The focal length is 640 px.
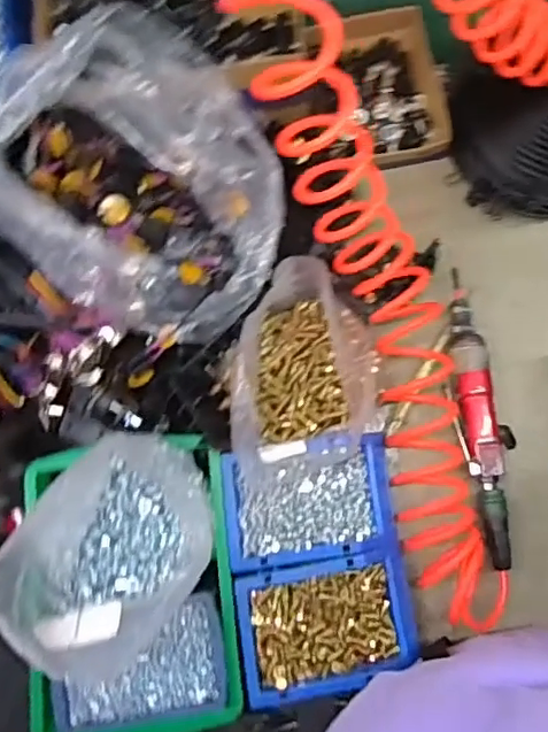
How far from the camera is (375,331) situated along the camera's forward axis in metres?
0.635

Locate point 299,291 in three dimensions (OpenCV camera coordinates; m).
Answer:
(0.027, -0.076, 0.645)

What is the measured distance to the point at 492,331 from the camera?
0.665 m

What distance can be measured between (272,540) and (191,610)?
0.088 metres

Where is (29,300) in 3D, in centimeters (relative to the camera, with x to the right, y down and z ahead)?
(-22.4, -6.3, 63.4)

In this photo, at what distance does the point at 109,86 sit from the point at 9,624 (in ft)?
1.502

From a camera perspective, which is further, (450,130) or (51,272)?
(450,130)

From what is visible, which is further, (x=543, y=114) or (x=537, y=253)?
(x=537, y=253)

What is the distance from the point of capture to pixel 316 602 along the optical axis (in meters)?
0.590

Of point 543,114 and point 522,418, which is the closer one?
point 543,114

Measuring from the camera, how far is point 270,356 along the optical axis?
643mm

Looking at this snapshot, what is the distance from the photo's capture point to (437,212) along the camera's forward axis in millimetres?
678

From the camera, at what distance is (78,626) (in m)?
0.565

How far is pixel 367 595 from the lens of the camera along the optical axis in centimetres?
59.5

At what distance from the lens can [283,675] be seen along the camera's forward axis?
1.886ft

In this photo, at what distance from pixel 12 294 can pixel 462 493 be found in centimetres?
46.5

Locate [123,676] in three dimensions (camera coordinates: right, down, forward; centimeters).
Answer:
(-12.1, 25.7, 57.7)

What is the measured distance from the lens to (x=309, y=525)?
1.992ft

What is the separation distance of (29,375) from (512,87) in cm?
55.5

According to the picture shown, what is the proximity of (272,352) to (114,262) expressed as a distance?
17.1 centimetres

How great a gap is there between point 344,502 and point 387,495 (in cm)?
4.3
